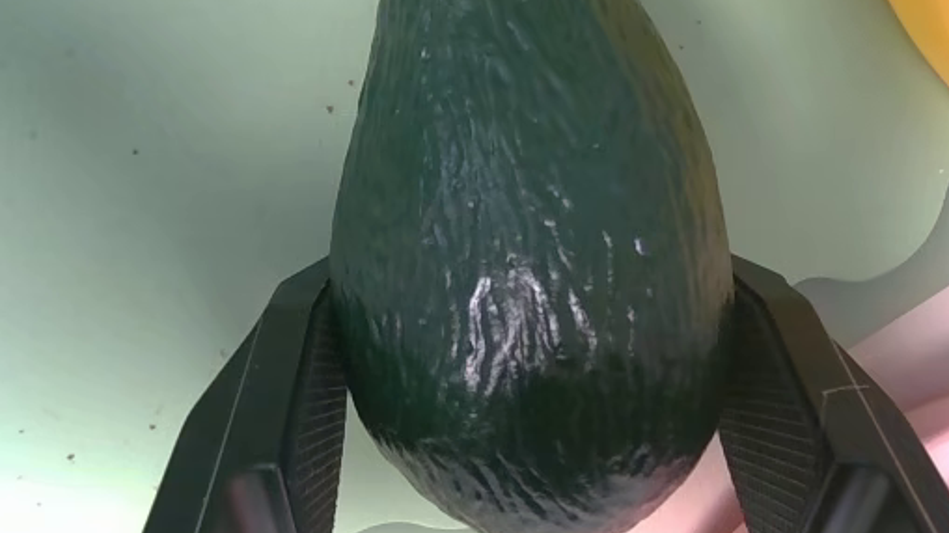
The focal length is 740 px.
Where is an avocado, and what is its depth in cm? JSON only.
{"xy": [534, 280], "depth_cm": 8.5}
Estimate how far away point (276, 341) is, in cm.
9.7
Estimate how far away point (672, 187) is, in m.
0.089
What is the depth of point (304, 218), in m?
0.135
